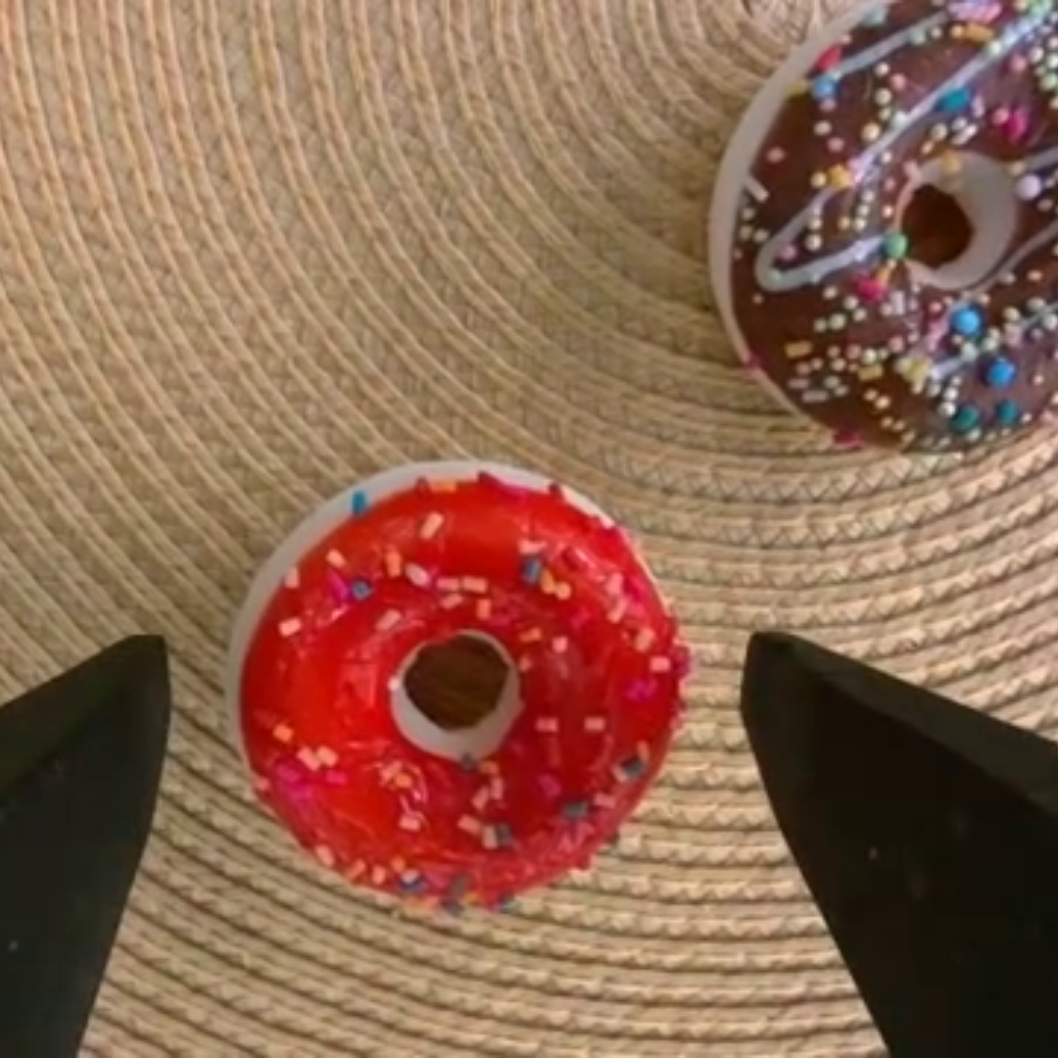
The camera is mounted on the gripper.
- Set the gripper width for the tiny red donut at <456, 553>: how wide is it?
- 4.9 cm
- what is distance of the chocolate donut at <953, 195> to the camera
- 10.6 cm
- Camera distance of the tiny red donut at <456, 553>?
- 10.1 cm
